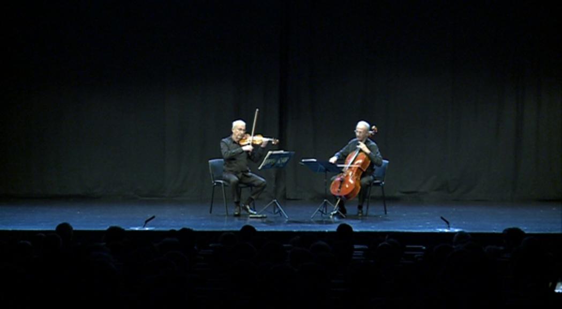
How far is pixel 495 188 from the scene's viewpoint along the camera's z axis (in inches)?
899

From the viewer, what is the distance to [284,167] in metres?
22.7

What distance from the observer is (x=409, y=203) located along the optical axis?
21.7m

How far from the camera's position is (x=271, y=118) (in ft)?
74.2

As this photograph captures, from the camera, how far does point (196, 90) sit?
22.6m

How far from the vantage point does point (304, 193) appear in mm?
22797

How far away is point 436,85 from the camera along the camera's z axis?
22.7 meters

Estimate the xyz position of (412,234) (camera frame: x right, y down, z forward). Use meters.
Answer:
(1.33, 0.80, 14.56)

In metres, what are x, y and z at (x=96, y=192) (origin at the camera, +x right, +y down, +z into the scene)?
(-2.90, 0.60, 22.67)

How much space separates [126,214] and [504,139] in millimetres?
7331

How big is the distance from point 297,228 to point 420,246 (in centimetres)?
177

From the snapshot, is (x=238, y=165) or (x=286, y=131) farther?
(x=286, y=131)

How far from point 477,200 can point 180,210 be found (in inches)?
219

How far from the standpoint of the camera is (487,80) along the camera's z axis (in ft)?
74.6

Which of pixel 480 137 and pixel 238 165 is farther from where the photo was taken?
pixel 480 137

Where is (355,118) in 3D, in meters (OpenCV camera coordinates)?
(1.18, -0.57, 22.78)

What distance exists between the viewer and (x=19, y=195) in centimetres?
2270

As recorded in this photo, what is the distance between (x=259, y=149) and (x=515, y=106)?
596 centimetres

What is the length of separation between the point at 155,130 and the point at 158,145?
0.77ft

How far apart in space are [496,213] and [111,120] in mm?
6771
